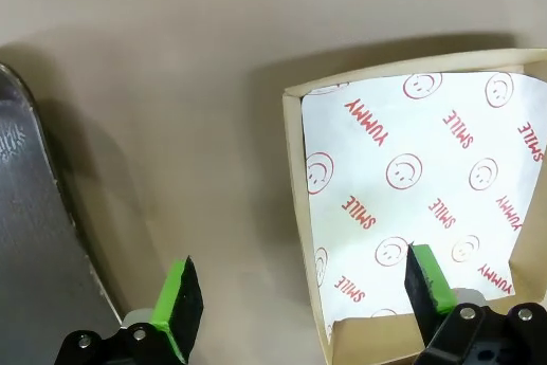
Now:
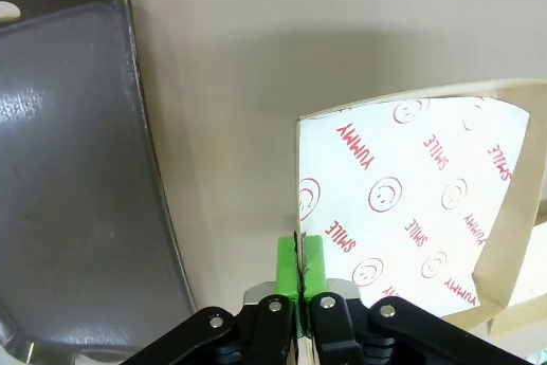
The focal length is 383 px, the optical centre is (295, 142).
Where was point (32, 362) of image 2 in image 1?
out of view
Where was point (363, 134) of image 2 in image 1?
moved
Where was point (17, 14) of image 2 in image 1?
out of view
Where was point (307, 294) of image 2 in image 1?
on the gripper
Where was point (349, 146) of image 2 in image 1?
moved
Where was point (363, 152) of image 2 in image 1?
moved
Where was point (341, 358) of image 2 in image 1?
on the gripper
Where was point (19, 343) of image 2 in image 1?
out of view
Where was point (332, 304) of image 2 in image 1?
on the gripper
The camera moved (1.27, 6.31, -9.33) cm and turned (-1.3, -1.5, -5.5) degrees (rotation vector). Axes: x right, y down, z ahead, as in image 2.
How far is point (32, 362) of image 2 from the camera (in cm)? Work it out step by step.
Match in image 1: out of view, so can't triangulate
Estimated depth ≈ 33.4 cm
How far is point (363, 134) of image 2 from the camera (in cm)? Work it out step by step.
Match in image 1: it moved, so can't triangulate
Estimated depth ≈ 14.4 cm
